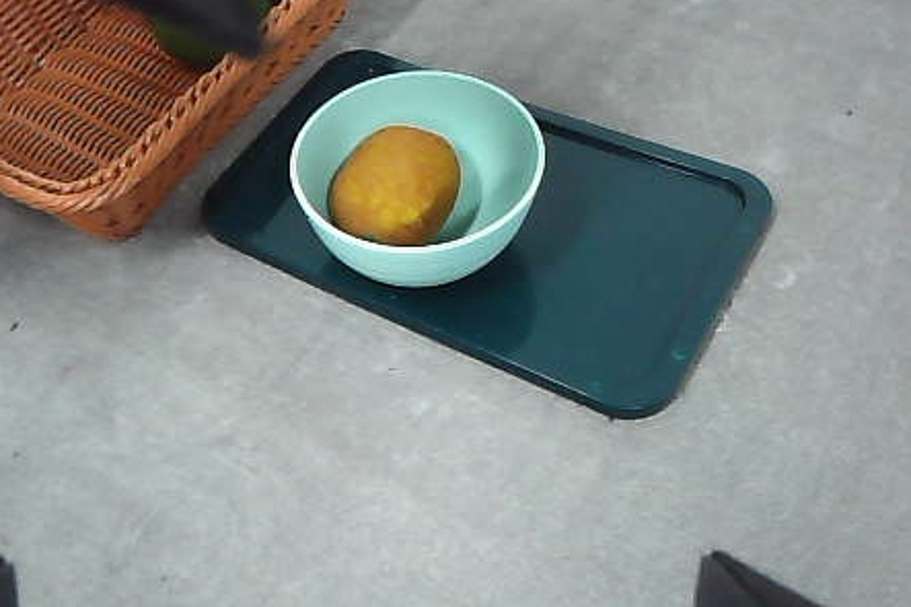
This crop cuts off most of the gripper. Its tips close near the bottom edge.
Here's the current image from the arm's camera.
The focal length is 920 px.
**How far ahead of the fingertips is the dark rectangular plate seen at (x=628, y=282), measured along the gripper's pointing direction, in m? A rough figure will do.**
The dark rectangular plate seen at (x=628, y=282): 0.33 metres.

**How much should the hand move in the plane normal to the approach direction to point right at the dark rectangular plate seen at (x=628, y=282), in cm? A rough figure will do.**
It's 13 centimetres to the right and 6 centimetres down in the gripper's frame.

